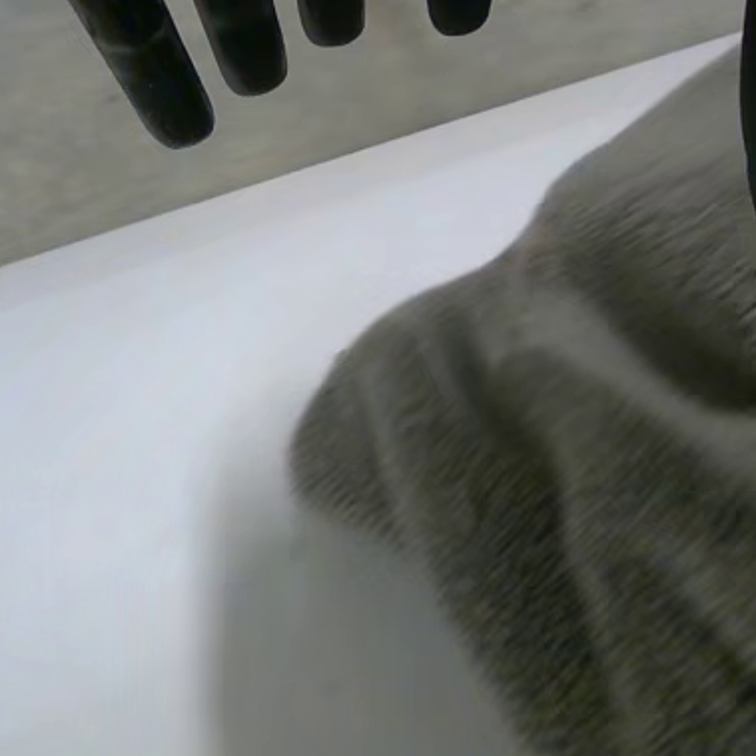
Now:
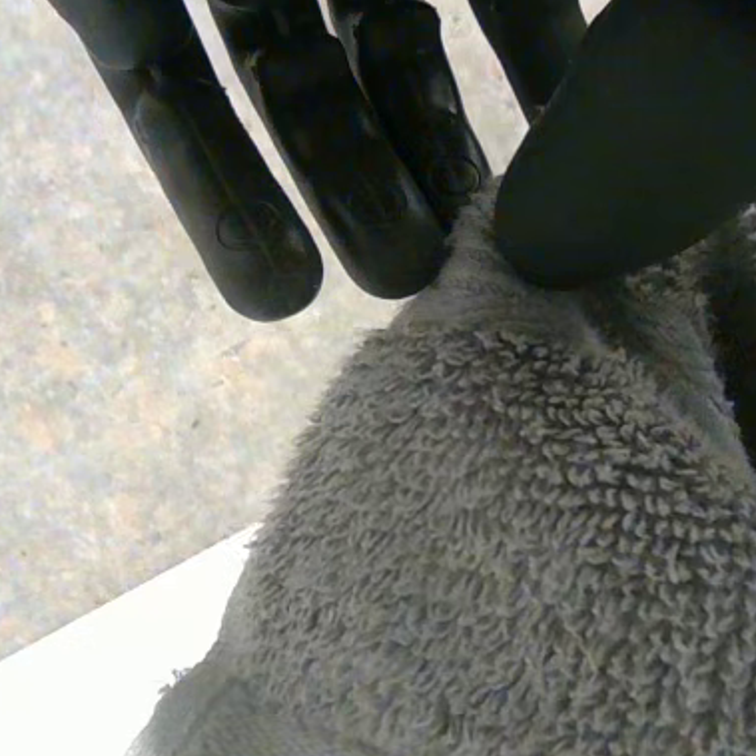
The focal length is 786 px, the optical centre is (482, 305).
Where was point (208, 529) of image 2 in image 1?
[119, 209]
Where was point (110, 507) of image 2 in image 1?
[18, 168]
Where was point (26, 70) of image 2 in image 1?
out of view
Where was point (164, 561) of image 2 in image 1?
[72, 232]
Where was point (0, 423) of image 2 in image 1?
out of view
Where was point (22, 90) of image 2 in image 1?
out of view
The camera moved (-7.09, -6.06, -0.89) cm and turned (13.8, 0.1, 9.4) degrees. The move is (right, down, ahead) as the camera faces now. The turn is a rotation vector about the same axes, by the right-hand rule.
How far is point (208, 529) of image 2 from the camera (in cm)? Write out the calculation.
In image 1: (119, 209)
Lens distortion: small
Without the rotation = (119, 209) rotated by (-13.8, -0.1, -9.4) degrees = (119, 460)
Shift in x = 119 − 208 = -89 px
Pixels from centre = 119 − 482 = -363 px
Depth = (focal length × move right − pixels from centre × move ahead) / shift = (786 × (-7.09) − (-363) × (-0.89)) / (-89) = (-5572.74 − 323.07) / (-89) = -5895.81 / (-89) = 66.2 cm
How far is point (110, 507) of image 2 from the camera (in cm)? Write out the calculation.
In image 1: (18, 168)
Lens distortion: small
Without the rotation = (18, 168) rotated by (-13.8, -0.1, -9.4) degrees = (16, 435)
Shift in x = 16 − 110 = -94 px
Pixels from centre = 16 − 482 = -466 px
Depth = (focal length × move right − pixels from centre × move ahead) / shift = (786 × (-7.09) − (-466) × (-0.89)) / (-94) = (-5572.74 − 414.74) / (-94) = -5987.48 / (-94) = 63.7 cm
